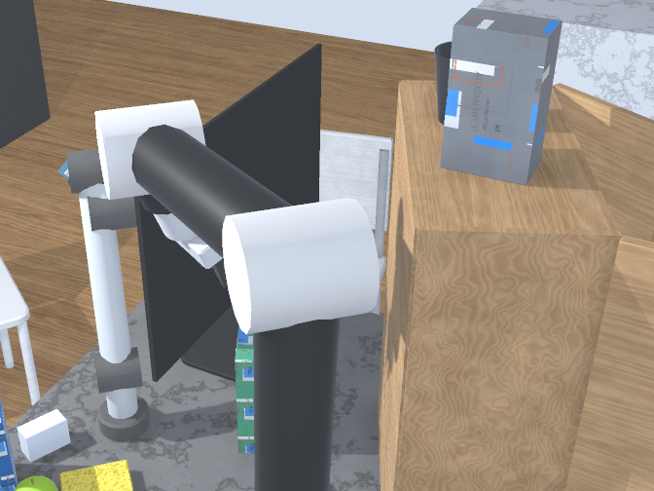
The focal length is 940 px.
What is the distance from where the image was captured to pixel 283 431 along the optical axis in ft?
2.92

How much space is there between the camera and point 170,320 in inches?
55.92

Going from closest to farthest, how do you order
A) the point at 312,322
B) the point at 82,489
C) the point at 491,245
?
the point at 312,322 < the point at 491,245 < the point at 82,489

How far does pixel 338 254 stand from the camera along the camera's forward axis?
78.2 centimetres

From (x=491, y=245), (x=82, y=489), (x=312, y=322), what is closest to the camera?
(x=312, y=322)

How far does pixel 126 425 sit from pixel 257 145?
0.50 meters

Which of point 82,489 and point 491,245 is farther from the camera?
point 82,489

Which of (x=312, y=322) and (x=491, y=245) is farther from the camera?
(x=491, y=245)

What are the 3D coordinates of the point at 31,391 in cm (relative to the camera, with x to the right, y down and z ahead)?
(-86.4, 42.6, 272.3)

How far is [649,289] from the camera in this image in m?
0.94

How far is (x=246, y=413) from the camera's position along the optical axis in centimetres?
143.0

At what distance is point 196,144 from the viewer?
991 mm

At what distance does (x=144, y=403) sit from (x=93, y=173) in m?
0.40

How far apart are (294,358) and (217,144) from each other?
0.65 metres

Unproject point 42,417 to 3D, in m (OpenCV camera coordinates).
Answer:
(-0.445, 0.269, 1.456)

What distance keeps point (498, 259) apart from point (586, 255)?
86 millimetres

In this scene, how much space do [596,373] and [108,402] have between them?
78.9cm

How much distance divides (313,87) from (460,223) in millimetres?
806

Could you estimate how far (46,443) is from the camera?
1.45m

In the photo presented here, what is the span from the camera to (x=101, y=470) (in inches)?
55.15

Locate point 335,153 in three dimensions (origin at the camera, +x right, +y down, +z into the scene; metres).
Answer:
(0.024, -0.266, 2.732)

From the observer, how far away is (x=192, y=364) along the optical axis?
164.2cm
